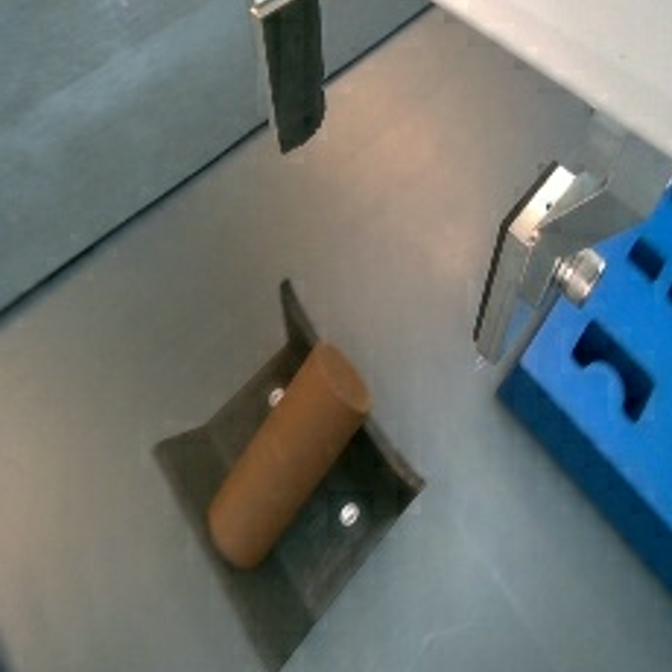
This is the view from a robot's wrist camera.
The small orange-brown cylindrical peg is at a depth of twenty-three centimetres.
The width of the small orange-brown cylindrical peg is four centimetres.
